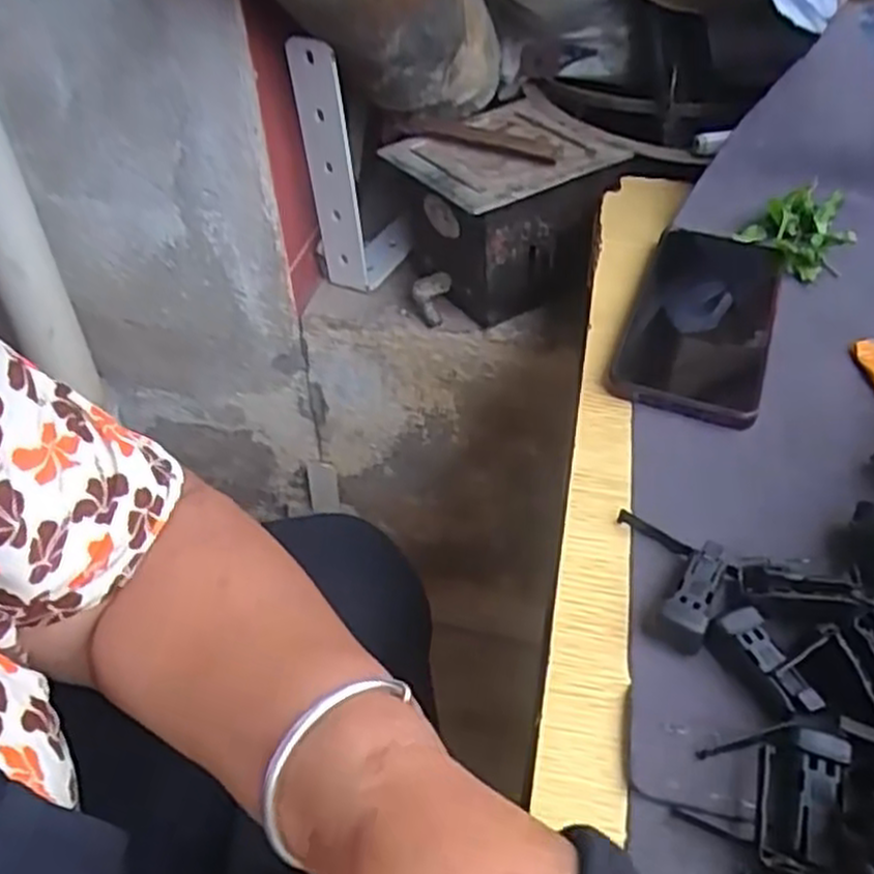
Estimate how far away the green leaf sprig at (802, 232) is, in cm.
52.2
